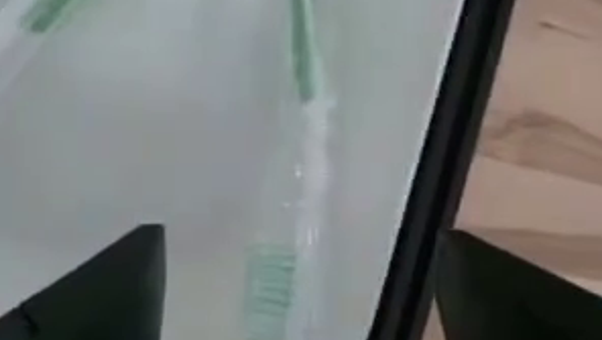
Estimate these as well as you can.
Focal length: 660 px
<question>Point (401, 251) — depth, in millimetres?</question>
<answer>Looks like 245 mm.</answer>
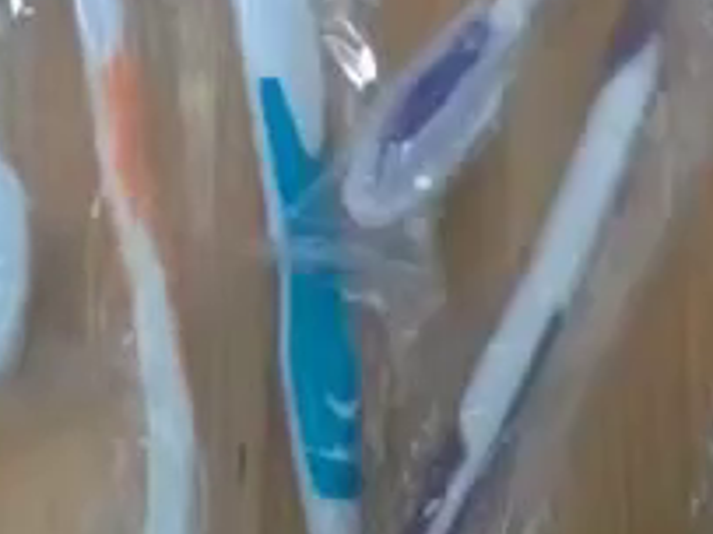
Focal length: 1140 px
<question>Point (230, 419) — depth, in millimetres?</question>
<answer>Looks like 156 mm.</answer>
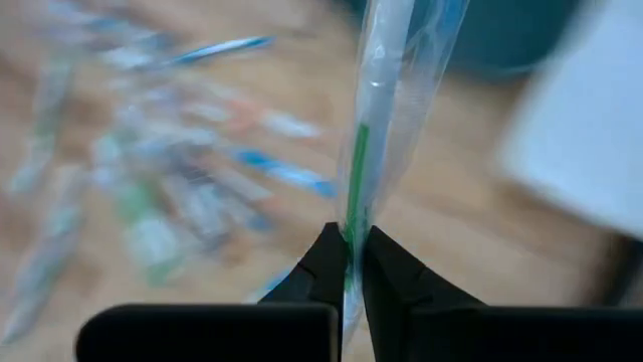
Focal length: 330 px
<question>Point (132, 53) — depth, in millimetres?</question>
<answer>Looks like 392 mm.</answer>
